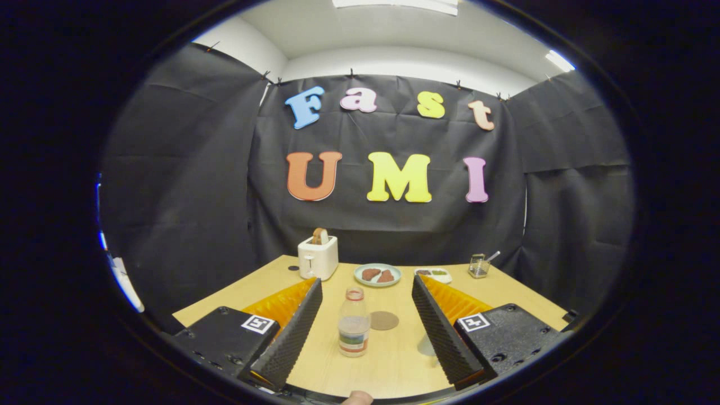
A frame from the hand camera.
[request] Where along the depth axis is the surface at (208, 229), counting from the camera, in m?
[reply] 0.678 meters
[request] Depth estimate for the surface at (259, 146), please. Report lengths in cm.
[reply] 93.5 centimeters
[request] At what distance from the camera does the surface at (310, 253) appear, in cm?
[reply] 65.9 centimeters
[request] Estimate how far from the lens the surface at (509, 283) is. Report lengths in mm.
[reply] 533 millimeters
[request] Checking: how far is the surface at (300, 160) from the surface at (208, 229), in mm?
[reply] 680 millimeters
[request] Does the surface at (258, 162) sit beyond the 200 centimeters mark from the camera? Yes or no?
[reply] no
